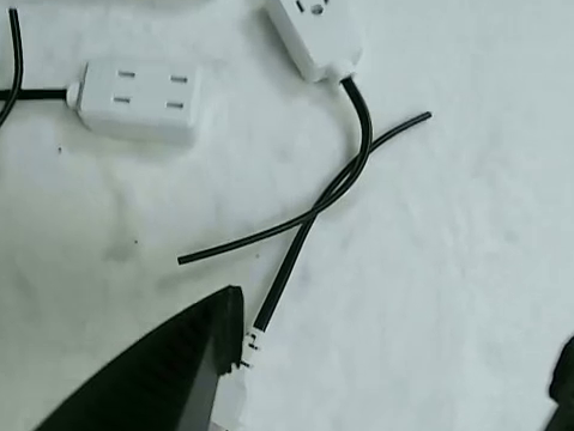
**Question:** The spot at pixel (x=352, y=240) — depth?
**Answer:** The spot at pixel (x=352, y=240) is at a depth of 23.3 centimetres.

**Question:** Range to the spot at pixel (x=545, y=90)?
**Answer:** From the lens, the spot at pixel (x=545, y=90) is about 26.1 centimetres away.

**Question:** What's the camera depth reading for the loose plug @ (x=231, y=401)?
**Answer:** The camera is separated from the loose plug @ (x=231, y=401) by 20.9 centimetres.

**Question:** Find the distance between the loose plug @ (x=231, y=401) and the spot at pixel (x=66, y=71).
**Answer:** In the real scene, the loose plug @ (x=231, y=401) and the spot at pixel (x=66, y=71) are separated by 16.1 centimetres, point to point.

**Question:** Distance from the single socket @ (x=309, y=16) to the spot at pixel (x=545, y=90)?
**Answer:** The vector from the spot at pixel (x=545, y=90) to the single socket @ (x=309, y=16) has a length of 11.7 centimetres.

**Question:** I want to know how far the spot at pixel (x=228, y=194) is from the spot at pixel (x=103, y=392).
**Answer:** The straight-line distance between the spot at pixel (x=228, y=194) and the spot at pixel (x=103, y=392) is 14.8 centimetres.

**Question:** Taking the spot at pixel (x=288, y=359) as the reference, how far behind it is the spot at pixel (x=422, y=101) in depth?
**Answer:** Depth-wise, the spot at pixel (x=422, y=101) exceeds the spot at pixel (x=288, y=359) by 3.6 centimetres.

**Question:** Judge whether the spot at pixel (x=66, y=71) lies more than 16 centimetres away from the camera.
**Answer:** yes

